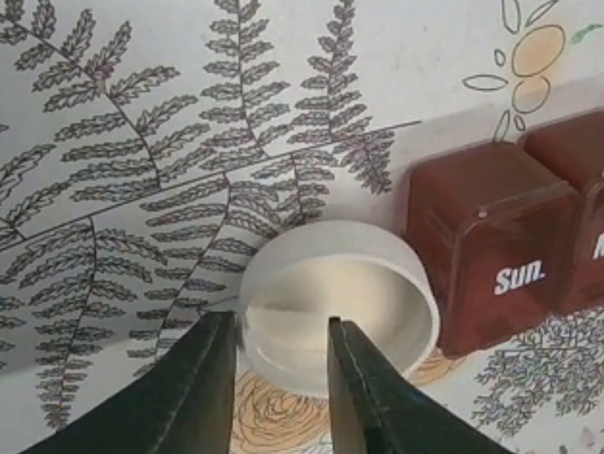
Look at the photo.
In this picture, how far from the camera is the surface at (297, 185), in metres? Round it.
The depth is 0.15 metres.
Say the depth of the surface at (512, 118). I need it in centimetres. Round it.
16 centimetres or so.
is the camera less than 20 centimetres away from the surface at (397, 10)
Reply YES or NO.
YES
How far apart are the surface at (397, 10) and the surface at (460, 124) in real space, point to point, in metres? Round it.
Around 0.03 metres, point to point.
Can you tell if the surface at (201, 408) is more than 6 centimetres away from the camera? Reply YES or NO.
YES
